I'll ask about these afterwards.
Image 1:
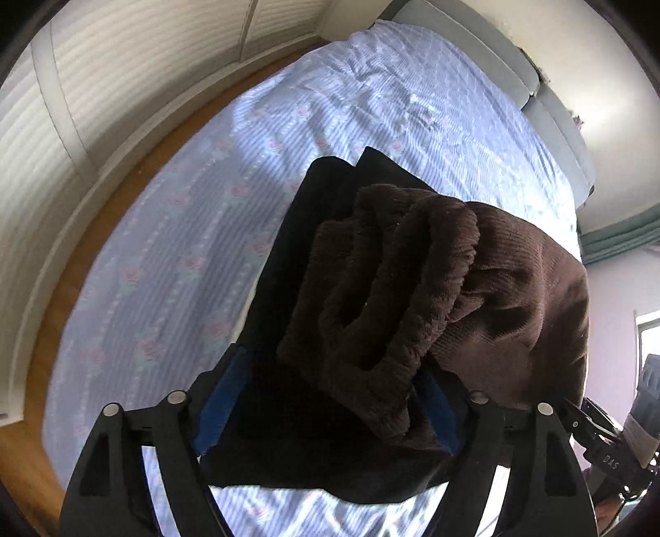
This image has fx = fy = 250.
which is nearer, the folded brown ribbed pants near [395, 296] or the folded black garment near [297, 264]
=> The folded brown ribbed pants
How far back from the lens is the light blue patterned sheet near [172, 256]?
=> 0.197 meters
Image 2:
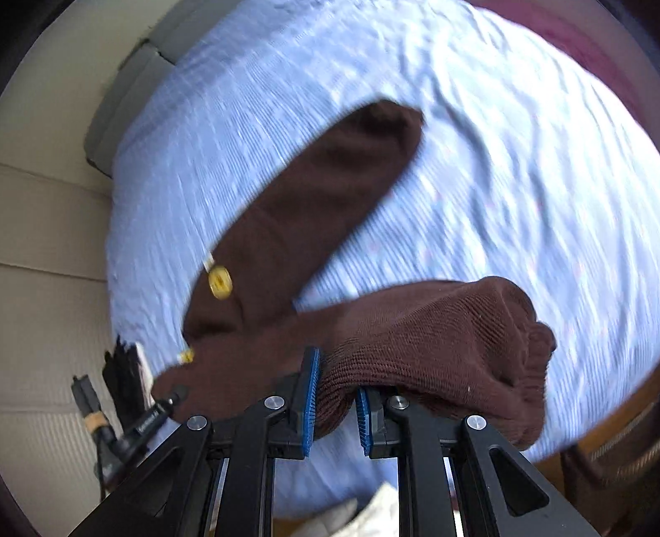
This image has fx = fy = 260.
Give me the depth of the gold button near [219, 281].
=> 0.378 meters
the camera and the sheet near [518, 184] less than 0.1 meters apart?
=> No
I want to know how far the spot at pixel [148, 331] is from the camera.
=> 0.571 meters
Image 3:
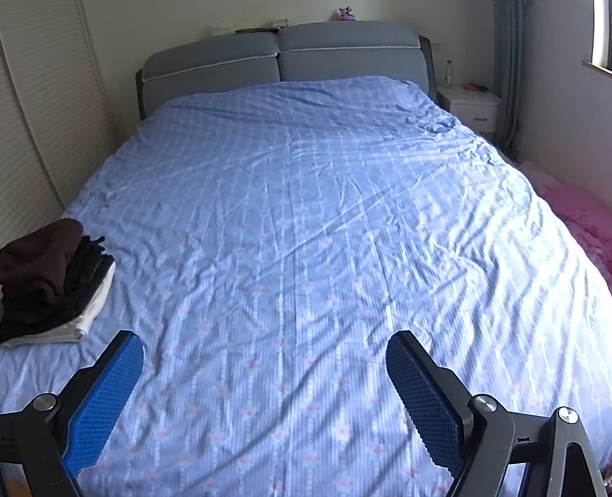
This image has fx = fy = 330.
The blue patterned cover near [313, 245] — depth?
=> 0.787 meters
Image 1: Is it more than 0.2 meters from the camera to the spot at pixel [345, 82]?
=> Yes
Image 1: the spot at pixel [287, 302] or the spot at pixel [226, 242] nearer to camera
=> The spot at pixel [287, 302]
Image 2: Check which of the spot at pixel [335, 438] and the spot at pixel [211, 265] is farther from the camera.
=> The spot at pixel [211, 265]
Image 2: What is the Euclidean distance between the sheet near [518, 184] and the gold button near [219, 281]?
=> 0.434 meters
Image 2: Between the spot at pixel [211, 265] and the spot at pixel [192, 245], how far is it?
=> 0.137 meters
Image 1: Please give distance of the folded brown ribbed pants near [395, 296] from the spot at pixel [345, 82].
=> 0.490 meters
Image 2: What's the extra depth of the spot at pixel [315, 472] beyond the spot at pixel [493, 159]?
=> 0.052 meters
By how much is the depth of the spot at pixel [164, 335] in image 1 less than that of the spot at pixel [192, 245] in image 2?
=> 0.309 meters
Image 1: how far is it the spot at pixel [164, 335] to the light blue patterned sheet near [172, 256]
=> 0.070 meters
